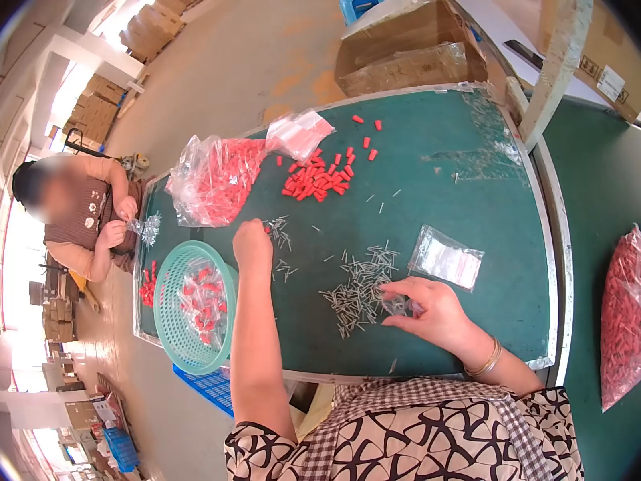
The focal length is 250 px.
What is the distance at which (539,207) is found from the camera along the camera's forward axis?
1.003 feet

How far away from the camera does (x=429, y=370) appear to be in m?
0.336

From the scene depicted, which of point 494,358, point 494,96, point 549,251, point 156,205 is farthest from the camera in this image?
point 156,205

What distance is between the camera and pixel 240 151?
54.2 centimetres

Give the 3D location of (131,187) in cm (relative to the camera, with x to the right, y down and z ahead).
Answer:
(-81.4, -24.0, 81.4)

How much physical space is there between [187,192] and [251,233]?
26.8 centimetres

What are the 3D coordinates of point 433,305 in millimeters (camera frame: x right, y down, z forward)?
(134, 76, 263)

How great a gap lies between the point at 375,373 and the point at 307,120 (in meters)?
0.525

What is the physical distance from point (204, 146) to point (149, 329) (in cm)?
59.8

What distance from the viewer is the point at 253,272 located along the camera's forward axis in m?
0.385

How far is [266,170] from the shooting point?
0.542m

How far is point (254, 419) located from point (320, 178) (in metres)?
0.425

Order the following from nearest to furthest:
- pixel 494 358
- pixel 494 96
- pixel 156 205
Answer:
1. pixel 494 358
2. pixel 494 96
3. pixel 156 205

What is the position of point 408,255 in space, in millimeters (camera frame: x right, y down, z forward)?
(144, 24, 388)

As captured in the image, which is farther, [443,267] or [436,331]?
[443,267]

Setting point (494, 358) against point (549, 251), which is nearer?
point (494, 358)

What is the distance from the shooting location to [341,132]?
489 mm

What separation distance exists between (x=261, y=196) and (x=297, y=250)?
0.161 metres

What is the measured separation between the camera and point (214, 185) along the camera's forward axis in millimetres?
542

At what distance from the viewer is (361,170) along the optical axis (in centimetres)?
45.3

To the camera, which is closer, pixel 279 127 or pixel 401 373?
pixel 401 373

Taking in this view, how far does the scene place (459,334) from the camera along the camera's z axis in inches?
10.22

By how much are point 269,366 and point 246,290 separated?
125 mm
